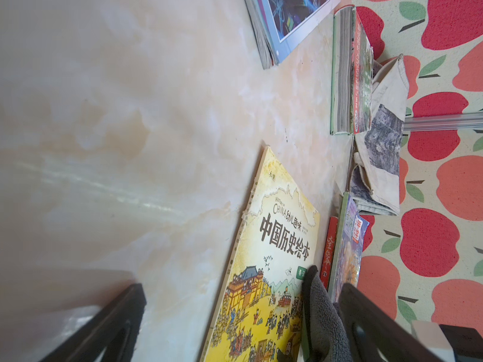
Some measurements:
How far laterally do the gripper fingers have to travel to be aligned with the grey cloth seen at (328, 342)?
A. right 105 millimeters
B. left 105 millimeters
A. right 105 millimeters
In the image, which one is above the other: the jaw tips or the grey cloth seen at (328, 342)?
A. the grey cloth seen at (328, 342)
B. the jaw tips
B. the jaw tips
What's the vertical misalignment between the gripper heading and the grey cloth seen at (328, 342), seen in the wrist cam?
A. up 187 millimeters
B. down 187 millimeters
B. down 187 millimeters
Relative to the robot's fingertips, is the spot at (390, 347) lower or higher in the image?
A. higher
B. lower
B. lower
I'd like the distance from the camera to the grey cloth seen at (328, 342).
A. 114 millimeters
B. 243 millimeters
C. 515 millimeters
B. 243 millimeters
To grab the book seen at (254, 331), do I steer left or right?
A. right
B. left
A. right
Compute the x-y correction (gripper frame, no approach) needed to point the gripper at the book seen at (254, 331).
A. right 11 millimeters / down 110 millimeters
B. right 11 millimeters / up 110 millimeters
A. right 11 millimeters / down 110 millimeters
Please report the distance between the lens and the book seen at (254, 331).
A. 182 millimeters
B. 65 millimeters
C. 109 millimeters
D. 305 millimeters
A. 182 millimeters
